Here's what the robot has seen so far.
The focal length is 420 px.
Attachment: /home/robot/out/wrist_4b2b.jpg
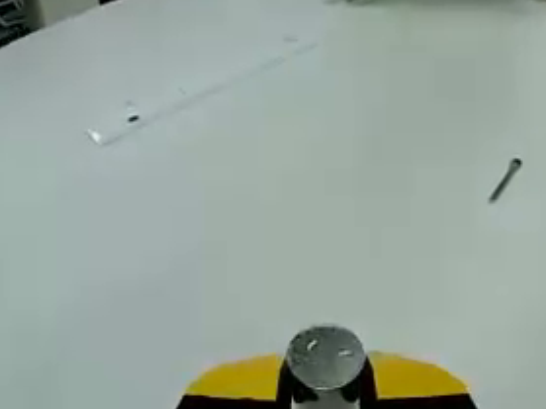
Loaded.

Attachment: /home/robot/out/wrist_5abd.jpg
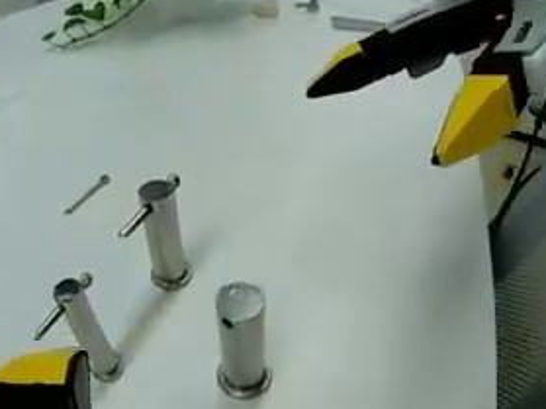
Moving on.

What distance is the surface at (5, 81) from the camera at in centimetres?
50.5 centimeters
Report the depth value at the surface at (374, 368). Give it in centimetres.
20.2 centimeters
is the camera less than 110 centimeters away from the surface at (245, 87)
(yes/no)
Yes
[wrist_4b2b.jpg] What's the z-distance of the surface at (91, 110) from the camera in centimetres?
38.0 centimeters
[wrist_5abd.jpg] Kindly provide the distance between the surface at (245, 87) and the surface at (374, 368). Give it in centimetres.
38.4 centimeters
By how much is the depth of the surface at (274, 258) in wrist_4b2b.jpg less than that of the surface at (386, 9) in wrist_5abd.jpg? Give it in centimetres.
82.6 centimeters
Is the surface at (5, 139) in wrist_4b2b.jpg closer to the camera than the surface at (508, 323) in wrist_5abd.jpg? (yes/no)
No
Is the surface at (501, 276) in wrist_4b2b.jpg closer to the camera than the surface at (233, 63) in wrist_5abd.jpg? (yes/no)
Yes
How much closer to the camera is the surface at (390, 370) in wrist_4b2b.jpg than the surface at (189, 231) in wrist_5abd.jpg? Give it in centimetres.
18.7 centimeters
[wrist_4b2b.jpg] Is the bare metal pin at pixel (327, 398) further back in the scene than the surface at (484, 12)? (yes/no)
No
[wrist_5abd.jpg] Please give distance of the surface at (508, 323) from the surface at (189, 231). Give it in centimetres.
23.1 centimeters
